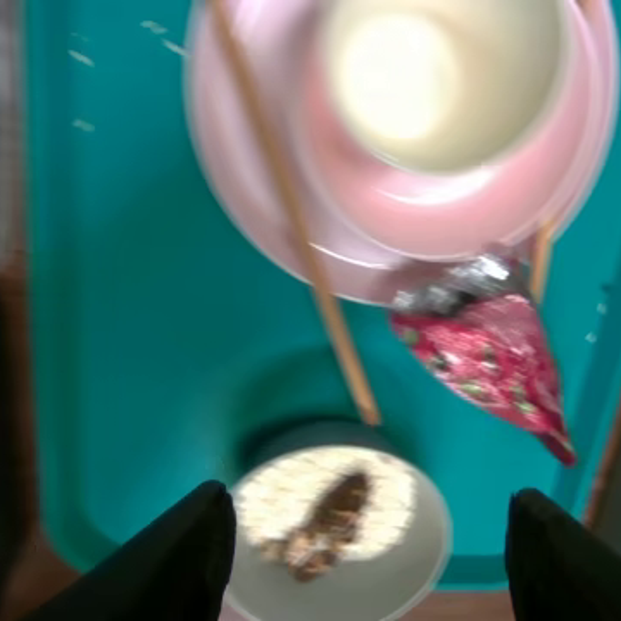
Is the arm lined up on the pink plate at x=368, y=268, give or take 0.05 meters?
yes
How far away from the fingertips is the pink bowl at x=430, y=216? Roughly is fine.
0.15 meters
If the end effector travels 0.1 meters straight along where it's pointed, does it stop short of the pink plate at x=368, y=268?
yes
